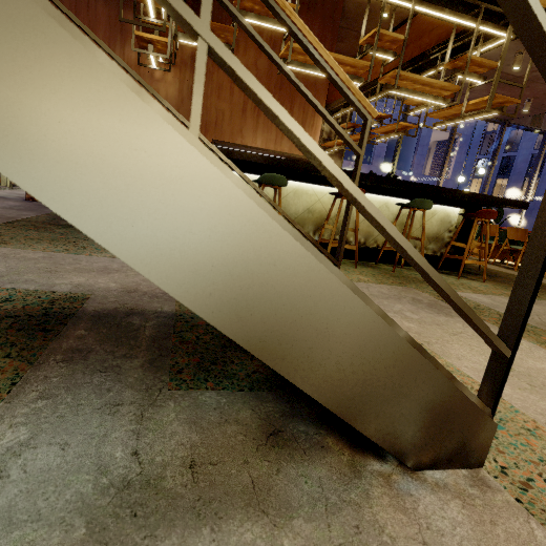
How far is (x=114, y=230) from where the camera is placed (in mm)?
664

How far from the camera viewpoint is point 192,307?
0.74m

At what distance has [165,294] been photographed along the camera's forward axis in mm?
2223

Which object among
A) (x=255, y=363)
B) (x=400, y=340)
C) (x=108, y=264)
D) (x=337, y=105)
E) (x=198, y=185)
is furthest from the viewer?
(x=337, y=105)

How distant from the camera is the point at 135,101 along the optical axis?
62 centimetres

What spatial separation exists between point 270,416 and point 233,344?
54 centimetres

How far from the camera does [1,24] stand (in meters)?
0.54

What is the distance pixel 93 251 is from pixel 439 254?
5.00 m

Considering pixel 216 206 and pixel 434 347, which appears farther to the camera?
pixel 434 347

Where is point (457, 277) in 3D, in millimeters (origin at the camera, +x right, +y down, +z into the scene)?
(2633, 71, 4995)

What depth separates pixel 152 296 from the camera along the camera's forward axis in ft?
7.03

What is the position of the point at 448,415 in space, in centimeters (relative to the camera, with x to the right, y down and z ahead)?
(51, 42, 102)

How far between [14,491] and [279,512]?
622 millimetres

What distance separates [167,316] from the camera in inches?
73.6

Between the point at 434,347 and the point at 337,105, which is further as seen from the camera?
the point at 337,105

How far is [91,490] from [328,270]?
0.77 metres

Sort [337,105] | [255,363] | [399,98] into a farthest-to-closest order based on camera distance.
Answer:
[399,98] > [337,105] > [255,363]

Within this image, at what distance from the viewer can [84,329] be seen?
155 centimetres

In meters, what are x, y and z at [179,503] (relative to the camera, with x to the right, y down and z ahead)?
(-0.23, 0.55, 0.79)

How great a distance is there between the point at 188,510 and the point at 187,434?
25cm

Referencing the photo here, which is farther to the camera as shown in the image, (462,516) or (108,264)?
(108,264)

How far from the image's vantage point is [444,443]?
1046 mm

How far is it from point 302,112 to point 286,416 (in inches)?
270
